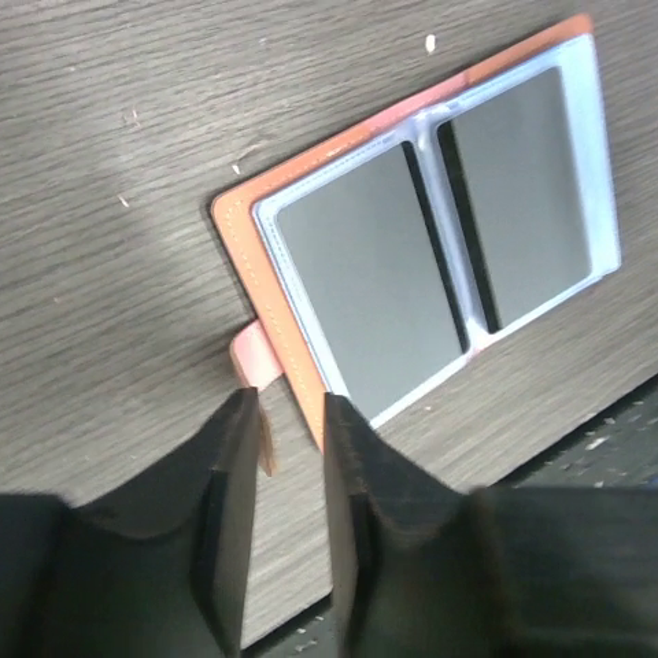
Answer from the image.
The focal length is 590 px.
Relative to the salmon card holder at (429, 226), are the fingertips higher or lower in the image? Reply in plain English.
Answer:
The fingertips are lower in the image.
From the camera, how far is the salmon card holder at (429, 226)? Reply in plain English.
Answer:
I'd estimate 0.206 m.
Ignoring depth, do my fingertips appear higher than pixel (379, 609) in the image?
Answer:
Yes.
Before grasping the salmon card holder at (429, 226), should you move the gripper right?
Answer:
yes
